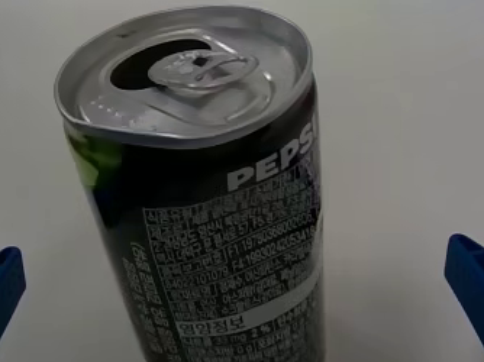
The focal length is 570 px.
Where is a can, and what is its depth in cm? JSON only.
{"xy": [200, 165], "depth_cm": 9.9}
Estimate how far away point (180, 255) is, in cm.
11.2
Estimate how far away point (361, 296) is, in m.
0.185
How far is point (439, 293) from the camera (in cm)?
18.2
